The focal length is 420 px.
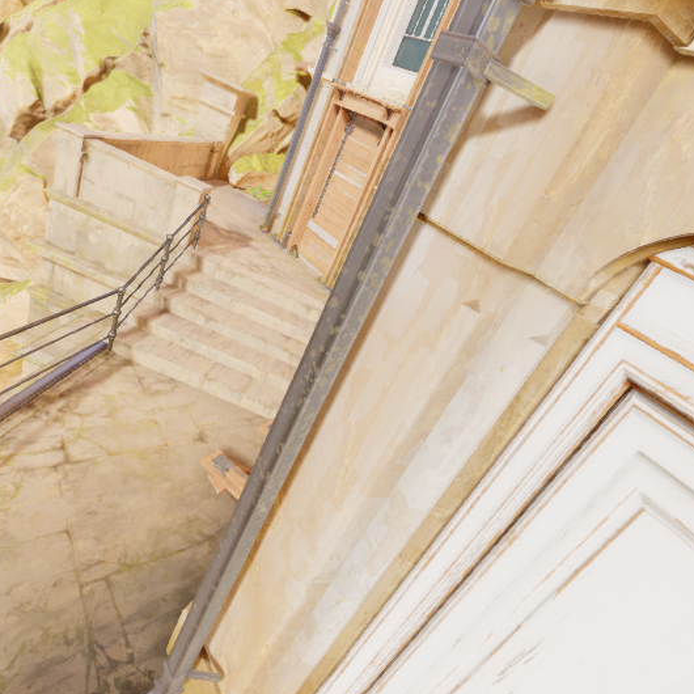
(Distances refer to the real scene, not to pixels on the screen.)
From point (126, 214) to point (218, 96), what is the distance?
6.41 meters

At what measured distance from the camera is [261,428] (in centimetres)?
585

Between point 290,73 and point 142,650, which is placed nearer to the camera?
point 142,650

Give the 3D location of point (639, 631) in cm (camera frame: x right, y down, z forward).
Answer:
(100, 97, 148)

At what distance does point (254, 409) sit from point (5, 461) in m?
2.84

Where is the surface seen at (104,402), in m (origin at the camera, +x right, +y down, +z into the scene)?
(-2.99, 0.67, 5.17)

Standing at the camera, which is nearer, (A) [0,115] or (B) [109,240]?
(B) [109,240]

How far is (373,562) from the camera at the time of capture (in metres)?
2.08

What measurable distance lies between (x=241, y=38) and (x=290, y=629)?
15.1m

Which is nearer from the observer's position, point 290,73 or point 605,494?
point 605,494

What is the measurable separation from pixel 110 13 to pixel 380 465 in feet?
57.2

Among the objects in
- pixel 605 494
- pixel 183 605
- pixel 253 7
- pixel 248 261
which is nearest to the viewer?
pixel 605 494

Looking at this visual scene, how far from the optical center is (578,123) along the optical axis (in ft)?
3.99

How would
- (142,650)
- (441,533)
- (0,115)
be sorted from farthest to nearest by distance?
(0,115), (142,650), (441,533)

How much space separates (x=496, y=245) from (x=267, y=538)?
6.57 ft

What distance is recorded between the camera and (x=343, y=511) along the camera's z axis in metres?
2.00

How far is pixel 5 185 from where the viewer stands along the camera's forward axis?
12.7m

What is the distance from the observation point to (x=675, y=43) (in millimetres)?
1133

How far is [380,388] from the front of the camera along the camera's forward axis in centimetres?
180

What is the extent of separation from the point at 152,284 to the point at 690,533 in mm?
7002

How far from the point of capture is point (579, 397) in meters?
1.46

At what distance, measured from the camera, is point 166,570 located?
154 inches

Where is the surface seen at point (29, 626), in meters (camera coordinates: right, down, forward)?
(-2.35, 2.06, 3.18)
